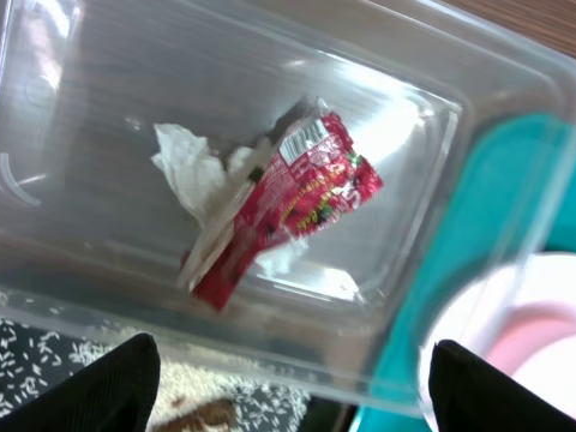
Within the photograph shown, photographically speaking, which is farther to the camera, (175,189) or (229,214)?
(175,189)

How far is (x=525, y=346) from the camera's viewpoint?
0.270m

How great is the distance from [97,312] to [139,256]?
54 mm

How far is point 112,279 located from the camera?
0.278m

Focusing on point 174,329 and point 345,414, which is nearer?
point 174,329

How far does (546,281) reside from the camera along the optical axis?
282 mm

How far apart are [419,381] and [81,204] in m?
0.278

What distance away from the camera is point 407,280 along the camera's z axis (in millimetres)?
289

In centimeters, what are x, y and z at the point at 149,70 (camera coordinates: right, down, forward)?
(-8.7, -9.2, 24.7)

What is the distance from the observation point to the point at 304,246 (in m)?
0.276

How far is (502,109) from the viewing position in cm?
26.4

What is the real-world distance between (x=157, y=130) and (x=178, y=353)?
0.163 meters

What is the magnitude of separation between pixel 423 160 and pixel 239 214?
0.441ft

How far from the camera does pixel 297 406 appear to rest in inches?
12.27

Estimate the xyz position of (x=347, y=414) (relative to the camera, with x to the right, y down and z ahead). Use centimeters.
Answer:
(4.9, 16.2, 31.5)

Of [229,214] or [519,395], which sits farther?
[229,214]

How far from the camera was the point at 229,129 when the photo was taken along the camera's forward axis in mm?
257

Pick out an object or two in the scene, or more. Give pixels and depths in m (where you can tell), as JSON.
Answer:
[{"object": "white tissue", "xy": [193, 174], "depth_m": 0.254}, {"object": "red-and-white wrapper", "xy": [289, 205], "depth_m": 0.224}, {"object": "clear tub", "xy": [501, 191]}]
